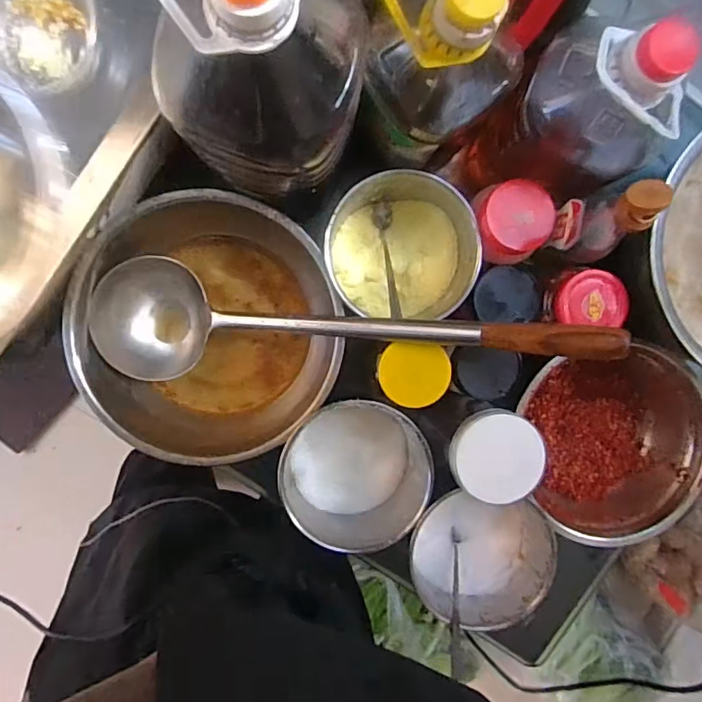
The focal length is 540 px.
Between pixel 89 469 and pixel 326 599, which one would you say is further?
pixel 89 469

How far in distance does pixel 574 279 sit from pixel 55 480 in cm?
134.3

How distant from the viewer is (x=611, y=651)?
4.160 feet

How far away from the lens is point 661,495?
638 millimetres

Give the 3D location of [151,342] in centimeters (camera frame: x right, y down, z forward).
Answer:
(-21.9, -0.9, 59.2)

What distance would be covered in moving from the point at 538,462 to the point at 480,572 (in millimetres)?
207

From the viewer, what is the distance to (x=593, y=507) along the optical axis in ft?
2.131

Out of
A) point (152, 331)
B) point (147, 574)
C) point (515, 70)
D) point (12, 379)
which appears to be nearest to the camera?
point (515, 70)

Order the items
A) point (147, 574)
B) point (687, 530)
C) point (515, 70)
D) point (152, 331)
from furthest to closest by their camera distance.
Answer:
point (687, 530) → point (152, 331) → point (147, 574) → point (515, 70)

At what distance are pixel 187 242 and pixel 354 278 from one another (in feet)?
0.619

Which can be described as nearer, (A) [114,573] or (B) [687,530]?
(A) [114,573]

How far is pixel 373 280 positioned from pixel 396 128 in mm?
170

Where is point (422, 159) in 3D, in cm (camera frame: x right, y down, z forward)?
(6.9, -18.4, 51.9)

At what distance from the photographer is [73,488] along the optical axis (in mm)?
1387

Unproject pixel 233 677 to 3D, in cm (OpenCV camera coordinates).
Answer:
(-9.4, 26.1, 43.0)

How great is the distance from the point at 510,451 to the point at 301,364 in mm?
258

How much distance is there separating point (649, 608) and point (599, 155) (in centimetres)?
117.2

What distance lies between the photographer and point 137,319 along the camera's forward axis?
58.2cm

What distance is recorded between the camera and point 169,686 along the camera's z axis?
15.85 inches

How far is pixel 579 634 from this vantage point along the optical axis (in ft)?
4.201

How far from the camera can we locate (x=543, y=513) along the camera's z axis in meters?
0.567

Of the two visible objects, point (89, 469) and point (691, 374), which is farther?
point (89, 469)

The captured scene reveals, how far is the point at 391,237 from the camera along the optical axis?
624 millimetres
